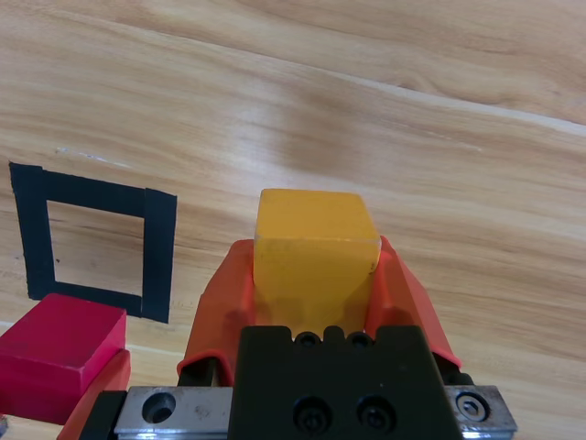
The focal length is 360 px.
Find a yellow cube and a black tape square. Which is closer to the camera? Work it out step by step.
Yellow cube: pixel (318, 238), depth: about 11.4 cm
Black tape square: pixel (35, 185), depth: about 22.0 cm
Comparison: 11.4 < 22.0
Closer to the camera: yellow cube
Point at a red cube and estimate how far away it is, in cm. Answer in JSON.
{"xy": [56, 350], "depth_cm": 15.4}
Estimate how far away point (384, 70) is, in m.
0.18
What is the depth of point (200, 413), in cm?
7.5
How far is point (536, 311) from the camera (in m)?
0.25
